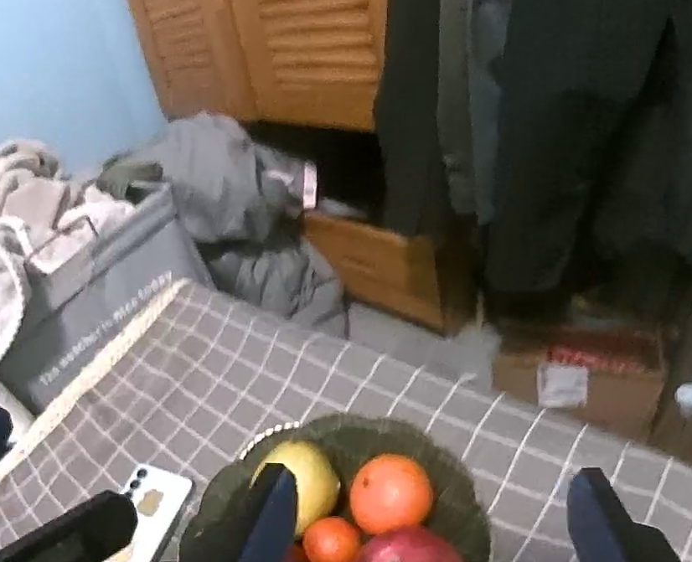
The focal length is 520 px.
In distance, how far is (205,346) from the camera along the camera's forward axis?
0.584m

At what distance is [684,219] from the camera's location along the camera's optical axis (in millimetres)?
500

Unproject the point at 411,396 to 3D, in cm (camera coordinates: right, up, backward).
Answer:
(5.8, -10.4, -45.5)

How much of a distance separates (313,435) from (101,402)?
29.4 cm

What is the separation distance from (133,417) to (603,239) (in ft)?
2.030

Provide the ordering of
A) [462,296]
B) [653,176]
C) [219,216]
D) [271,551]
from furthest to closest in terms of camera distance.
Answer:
[462,296] > [219,216] > [653,176] > [271,551]

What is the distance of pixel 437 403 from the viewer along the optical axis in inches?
17.39

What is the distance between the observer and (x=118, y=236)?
613 mm

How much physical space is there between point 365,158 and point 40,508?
927mm

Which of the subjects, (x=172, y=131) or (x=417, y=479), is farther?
(x=172, y=131)

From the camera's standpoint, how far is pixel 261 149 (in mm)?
1068

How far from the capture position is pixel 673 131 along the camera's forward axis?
475mm

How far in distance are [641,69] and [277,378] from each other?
49.1 centimetres

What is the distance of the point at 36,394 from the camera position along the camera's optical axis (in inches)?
22.29

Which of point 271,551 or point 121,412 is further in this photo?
point 121,412

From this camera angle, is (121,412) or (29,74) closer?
(121,412)

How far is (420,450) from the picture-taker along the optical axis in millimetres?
382

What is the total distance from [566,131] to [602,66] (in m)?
0.079

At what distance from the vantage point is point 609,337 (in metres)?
0.747

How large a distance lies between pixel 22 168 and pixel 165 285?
0.315 m

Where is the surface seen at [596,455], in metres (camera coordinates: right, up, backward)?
(0.196, -0.136, -0.357)

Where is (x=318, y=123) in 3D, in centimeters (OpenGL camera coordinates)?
(-5.3, 27.6, -87.8)

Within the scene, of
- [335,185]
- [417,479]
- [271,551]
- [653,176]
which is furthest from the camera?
[335,185]
